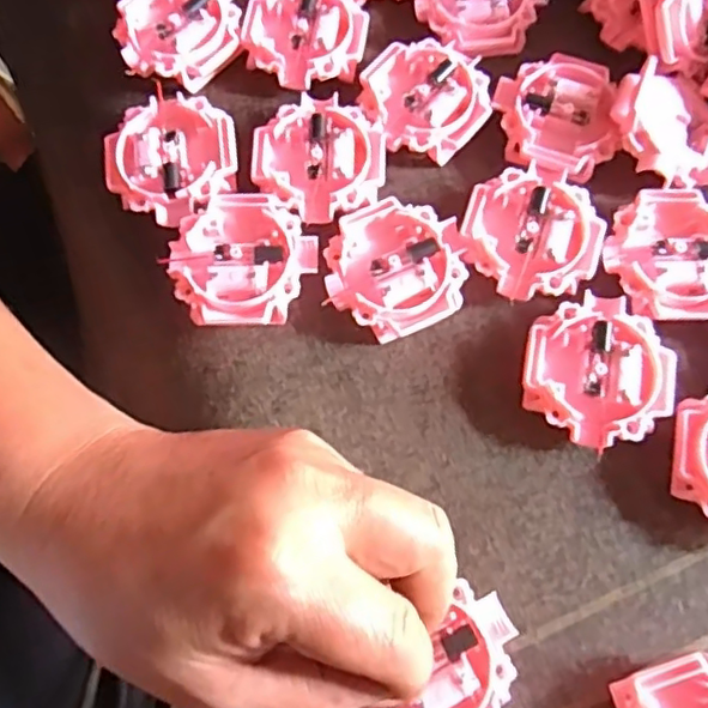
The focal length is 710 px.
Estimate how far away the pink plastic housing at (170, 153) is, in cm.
28.8
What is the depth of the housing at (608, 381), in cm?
26.3
